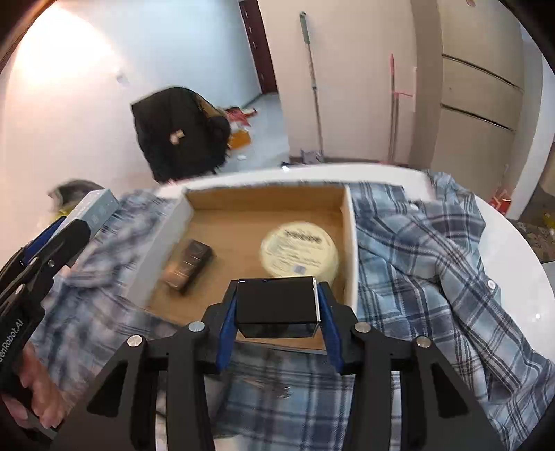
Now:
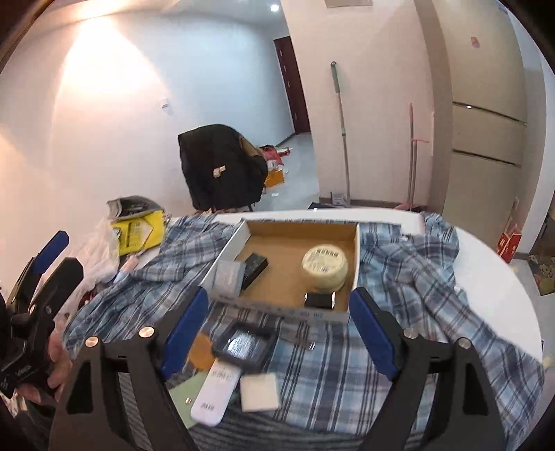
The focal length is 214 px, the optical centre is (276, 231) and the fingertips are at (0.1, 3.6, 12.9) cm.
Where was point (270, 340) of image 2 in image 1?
[222, 381]
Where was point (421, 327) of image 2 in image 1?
[451, 350]
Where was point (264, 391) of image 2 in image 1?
out of view
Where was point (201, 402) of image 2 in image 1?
out of view
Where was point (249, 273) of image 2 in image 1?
[187, 272]
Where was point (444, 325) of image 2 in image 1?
[480, 345]
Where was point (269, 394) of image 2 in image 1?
out of view
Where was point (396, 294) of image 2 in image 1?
[414, 298]
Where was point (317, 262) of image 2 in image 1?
[287, 254]
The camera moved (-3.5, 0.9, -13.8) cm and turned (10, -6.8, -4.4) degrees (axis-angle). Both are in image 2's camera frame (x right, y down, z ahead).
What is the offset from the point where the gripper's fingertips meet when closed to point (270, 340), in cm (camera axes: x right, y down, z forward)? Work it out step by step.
In image 1: (222, 381)
Lens distortion: too large to triangulate
Depth ≈ 25.8 cm
Right of the camera ≈ -0.8 cm
Down from the camera ≈ 14.5 cm
From the fingertips = (right, down, depth) − fingertips = (-0.8, 14.5, 25.8) − (0.1, 3.6, 12.9) = (-0.9, 10.9, 12.9) cm
Would the fingertips close on that exact spot? no
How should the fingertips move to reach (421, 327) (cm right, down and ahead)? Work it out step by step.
In image 1: (451, 350)
Lens distortion: too large to triangulate
Depth ≈ 21.9 cm
Right of the camera ≈ 19.7 cm
Down from the camera ≈ 13.0 cm
From the fingertips = (right, down, depth) − fingertips = (19.7, 13.0, 21.9) − (0.1, 3.6, 12.9) = (19.6, 9.4, 9.0) cm
Would the fingertips close on that exact spot? no
